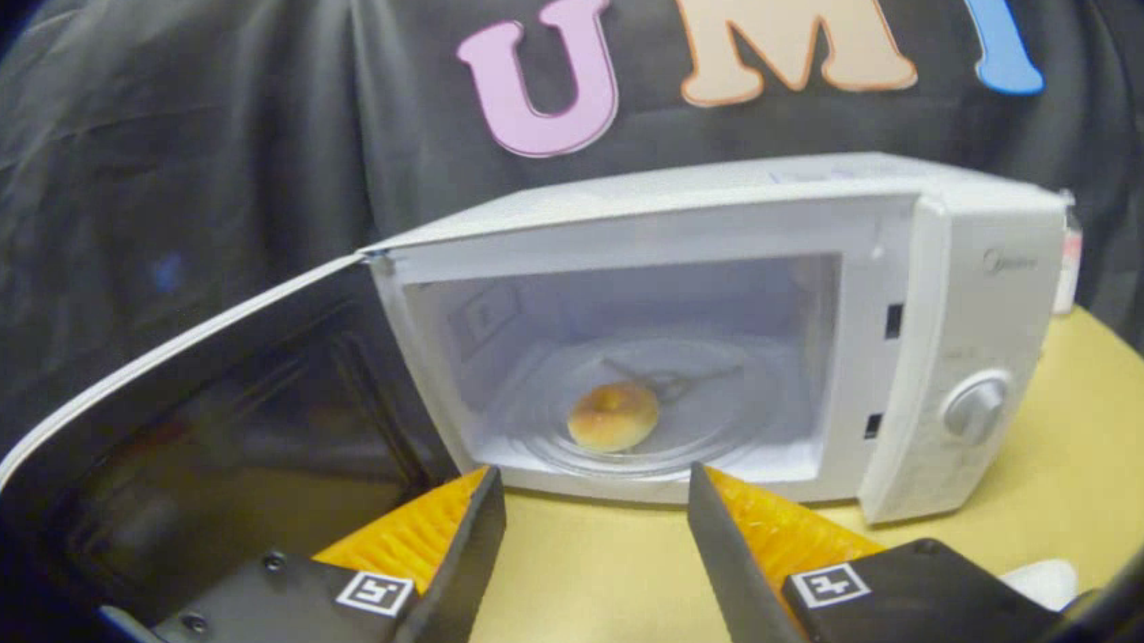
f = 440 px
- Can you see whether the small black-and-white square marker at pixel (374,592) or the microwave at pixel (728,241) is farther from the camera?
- the microwave
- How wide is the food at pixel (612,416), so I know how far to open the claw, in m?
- 0.073 meters
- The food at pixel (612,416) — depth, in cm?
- 33.6 centimeters
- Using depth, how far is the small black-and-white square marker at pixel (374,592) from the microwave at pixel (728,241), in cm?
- 21.5 centimeters
